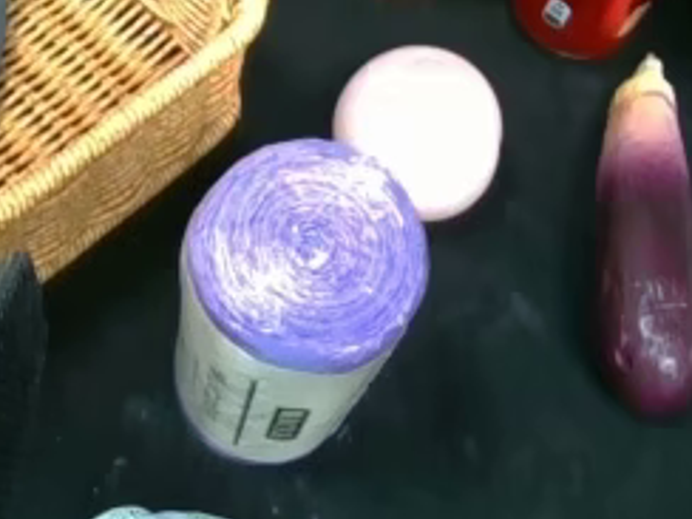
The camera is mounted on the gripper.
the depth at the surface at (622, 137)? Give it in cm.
38.2 centimetres
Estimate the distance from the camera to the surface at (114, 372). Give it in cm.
32.1 centimetres
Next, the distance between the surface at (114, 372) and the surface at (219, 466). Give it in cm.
5.0 centimetres
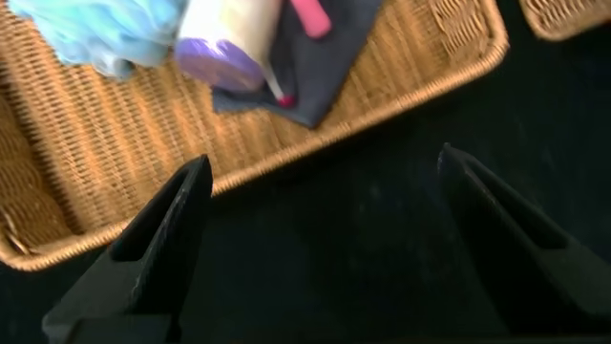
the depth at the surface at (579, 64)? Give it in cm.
29.8 centimetres
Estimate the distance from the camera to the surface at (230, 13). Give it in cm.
19.2 centimetres
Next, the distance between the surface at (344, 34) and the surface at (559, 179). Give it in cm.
25.0 centimetres
